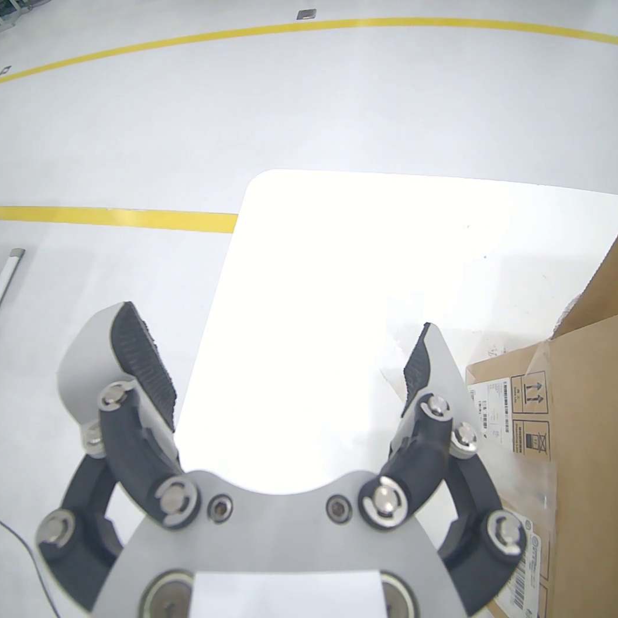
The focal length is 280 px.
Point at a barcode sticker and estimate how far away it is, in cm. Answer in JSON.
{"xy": [489, 398], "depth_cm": 28.4}
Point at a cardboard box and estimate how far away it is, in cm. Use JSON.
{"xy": [567, 406], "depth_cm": 16.7}
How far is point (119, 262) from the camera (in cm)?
126.3
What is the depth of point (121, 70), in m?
1.759
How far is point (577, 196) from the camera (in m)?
0.396
